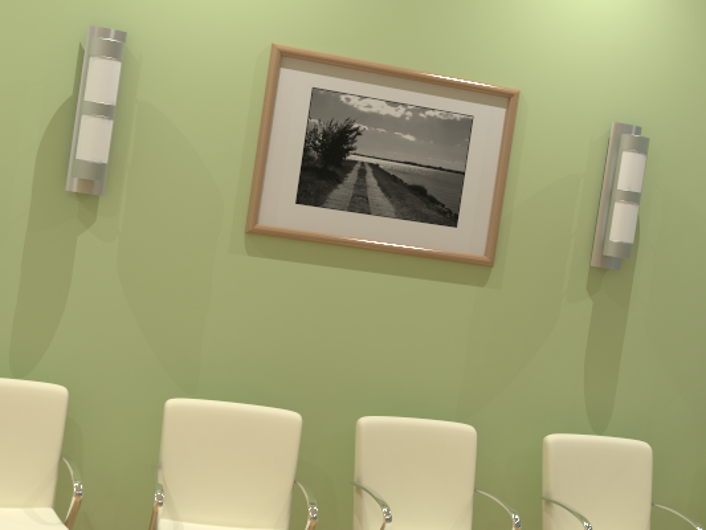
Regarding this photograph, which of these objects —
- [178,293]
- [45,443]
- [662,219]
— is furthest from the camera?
[662,219]

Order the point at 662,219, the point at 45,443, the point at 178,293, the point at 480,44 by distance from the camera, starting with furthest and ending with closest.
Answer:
1. the point at 662,219
2. the point at 480,44
3. the point at 178,293
4. the point at 45,443

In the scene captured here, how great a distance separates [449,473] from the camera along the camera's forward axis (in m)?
4.41

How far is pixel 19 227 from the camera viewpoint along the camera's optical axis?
406 centimetres

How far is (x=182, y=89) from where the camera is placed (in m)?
4.19

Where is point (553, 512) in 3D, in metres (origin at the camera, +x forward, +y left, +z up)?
(4.48, -0.76, -0.94)

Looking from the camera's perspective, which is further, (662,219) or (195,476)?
(662,219)

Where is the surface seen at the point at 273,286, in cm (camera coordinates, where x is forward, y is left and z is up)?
(435, 29, -8)

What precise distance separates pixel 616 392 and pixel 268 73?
1922 millimetres

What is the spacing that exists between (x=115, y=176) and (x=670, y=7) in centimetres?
232

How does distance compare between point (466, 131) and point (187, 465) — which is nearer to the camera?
point (187, 465)

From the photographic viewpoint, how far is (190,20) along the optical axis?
13.7 ft

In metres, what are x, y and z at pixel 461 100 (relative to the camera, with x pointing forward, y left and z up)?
(4.51, -0.42, 0.63)

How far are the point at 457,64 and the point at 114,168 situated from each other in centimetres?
136

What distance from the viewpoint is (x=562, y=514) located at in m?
4.50

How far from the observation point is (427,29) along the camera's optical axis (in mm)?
4446

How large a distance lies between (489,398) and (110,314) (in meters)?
1.52

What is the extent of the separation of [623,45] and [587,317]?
1.09 m

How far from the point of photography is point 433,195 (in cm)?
451

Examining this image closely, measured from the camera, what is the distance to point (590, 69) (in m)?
4.66

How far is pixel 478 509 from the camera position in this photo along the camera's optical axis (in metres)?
4.67

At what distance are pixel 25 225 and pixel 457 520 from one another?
1.90 meters

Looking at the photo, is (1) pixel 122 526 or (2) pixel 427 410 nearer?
(1) pixel 122 526
